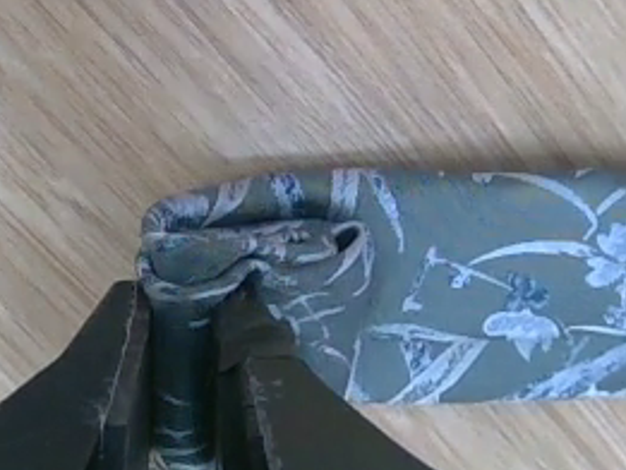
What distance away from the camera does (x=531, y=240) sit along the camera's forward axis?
0.173m

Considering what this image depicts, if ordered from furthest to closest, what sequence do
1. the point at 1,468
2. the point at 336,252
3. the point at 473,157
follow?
the point at 473,157, the point at 336,252, the point at 1,468

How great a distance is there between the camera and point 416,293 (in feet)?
0.555

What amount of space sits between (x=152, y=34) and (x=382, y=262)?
5.5 cm

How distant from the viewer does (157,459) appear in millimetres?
136

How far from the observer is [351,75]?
0.166 meters

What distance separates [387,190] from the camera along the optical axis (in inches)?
6.49

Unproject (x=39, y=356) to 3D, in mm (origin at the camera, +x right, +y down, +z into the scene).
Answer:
(-49, 22, 165)

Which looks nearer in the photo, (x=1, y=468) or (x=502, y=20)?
(x=1, y=468)

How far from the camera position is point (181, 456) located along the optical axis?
137mm

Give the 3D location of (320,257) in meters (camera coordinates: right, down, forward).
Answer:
(0.001, 0.004, 0.152)

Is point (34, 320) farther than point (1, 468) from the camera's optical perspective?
Yes

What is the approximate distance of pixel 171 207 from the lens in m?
0.149

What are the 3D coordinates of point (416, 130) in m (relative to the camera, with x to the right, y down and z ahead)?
(0.018, -0.019, 0.172)

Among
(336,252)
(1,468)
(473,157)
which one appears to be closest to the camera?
(1,468)

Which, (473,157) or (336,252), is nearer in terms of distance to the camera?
(336,252)

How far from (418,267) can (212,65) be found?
5.0 cm

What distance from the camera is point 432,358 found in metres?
0.175

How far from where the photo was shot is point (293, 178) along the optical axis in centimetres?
16.1

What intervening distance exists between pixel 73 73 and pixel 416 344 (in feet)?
0.253

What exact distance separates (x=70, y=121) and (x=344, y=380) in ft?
0.216

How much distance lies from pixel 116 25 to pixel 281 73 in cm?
3.0

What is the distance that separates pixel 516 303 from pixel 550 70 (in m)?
0.043
